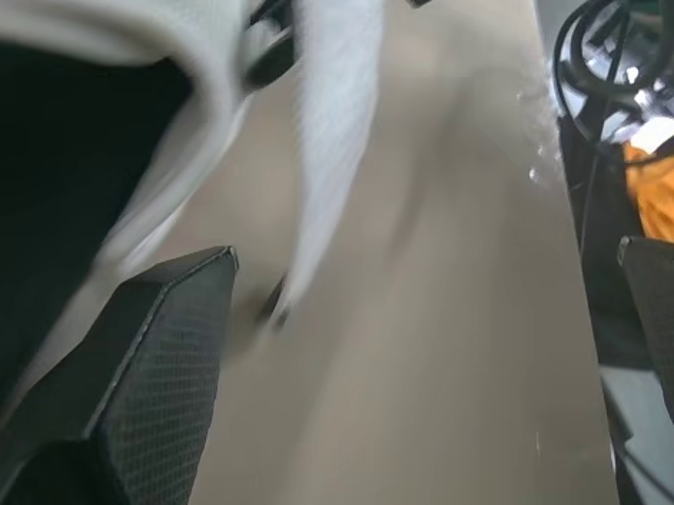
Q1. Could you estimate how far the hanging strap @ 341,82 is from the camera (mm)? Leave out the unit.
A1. 121

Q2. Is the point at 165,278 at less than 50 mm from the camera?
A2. No.

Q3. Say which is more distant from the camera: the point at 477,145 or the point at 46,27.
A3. point at 477,145

